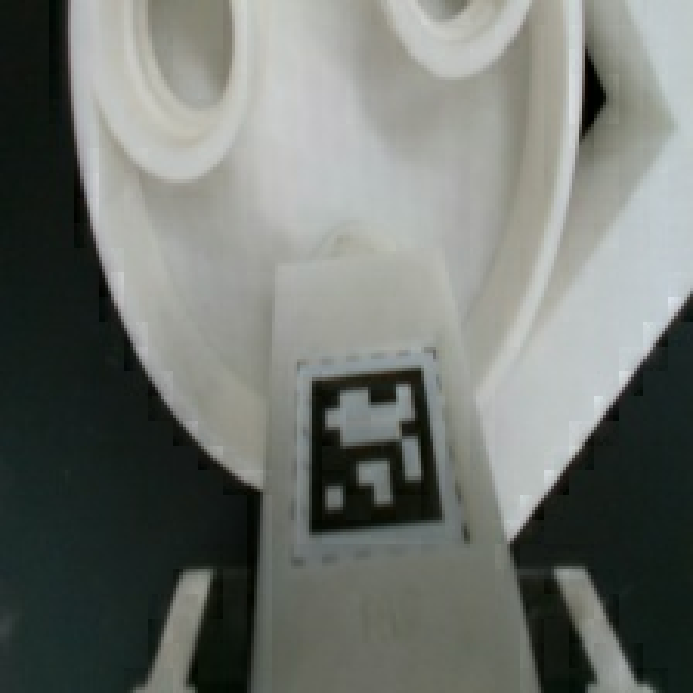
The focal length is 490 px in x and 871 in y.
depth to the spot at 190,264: 123 millimeters
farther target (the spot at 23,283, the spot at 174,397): the spot at 23,283
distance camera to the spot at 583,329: 111 millimeters
